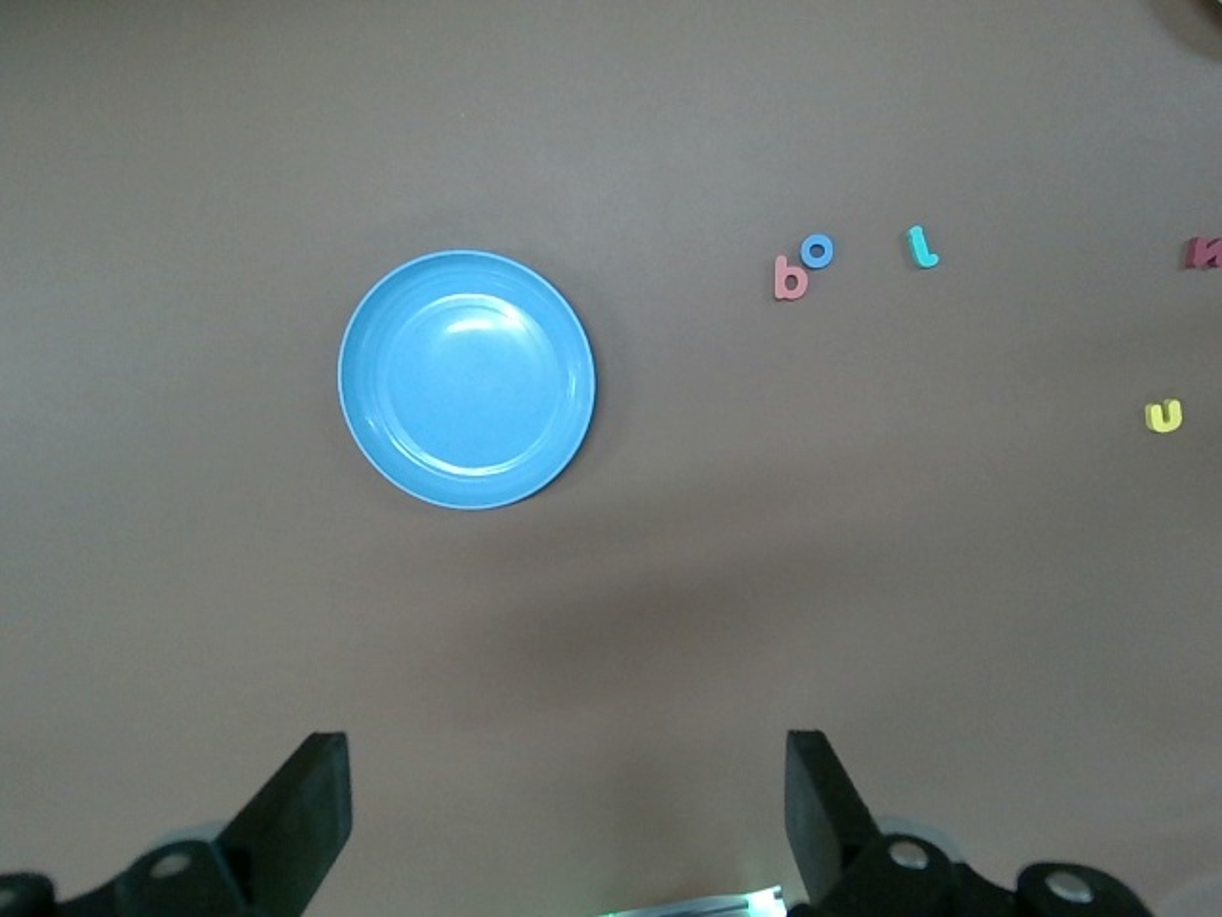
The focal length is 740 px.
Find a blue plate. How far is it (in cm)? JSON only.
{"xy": [464, 352], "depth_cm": 58.0}
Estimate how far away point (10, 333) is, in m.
0.588
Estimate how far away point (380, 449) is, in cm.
58.4
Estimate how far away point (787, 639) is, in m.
0.623
